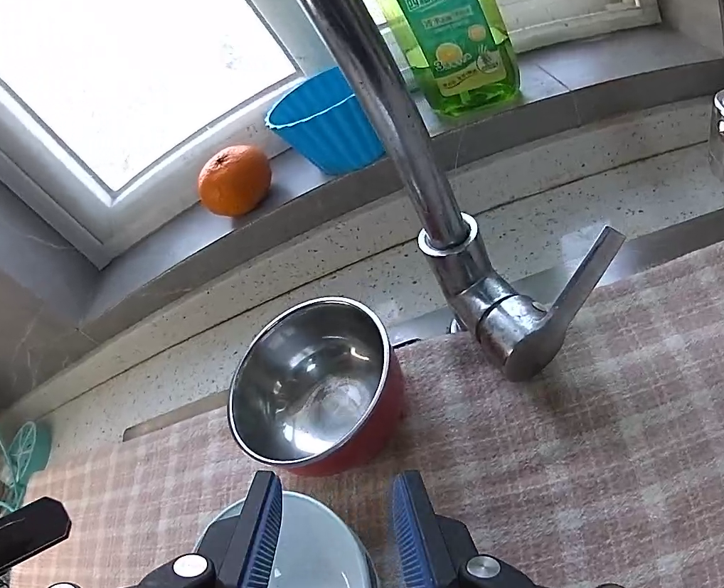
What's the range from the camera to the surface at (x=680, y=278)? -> In this image, the depth of the surface at (x=680, y=278) is roughly 0.239 meters.
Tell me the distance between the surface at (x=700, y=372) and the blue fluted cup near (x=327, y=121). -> The actual distance between the surface at (x=700, y=372) and the blue fluted cup near (x=327, y=121) is close to 0.309 meters.
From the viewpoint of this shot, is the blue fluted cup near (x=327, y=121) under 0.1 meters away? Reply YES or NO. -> NO
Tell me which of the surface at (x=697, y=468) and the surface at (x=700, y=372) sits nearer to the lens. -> Of the surface at (x=700, y=372) and the surface at (x=697, y=468), the one nearer the lens is the surface at (x=697, y=468).
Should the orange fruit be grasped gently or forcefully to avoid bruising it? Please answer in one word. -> Gently
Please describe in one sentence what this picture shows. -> A gripper is positioned over a checked cloth holding a metal-lined red bowl and a pale round dish, near a metal tap and a windowsill with an orange fruit, a blue fluted cup and a green bottle.
